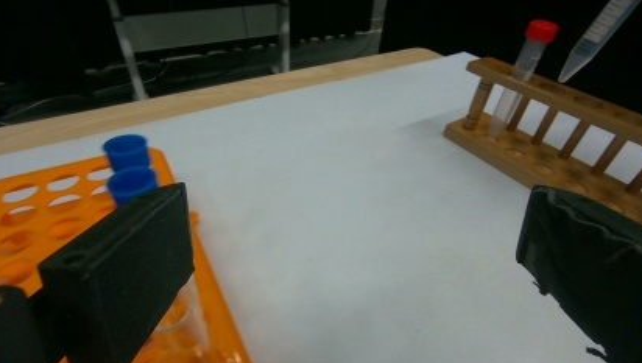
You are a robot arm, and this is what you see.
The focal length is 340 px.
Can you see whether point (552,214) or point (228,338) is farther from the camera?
point (228,338)

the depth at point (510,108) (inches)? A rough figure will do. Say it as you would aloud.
thirteen inches

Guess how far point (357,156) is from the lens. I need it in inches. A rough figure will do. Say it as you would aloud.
thirteen inches

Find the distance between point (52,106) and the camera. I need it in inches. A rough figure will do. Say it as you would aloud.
sixty-two inches

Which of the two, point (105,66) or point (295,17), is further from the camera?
point (295,17)

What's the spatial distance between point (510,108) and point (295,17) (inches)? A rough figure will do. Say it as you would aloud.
eighty-five inches

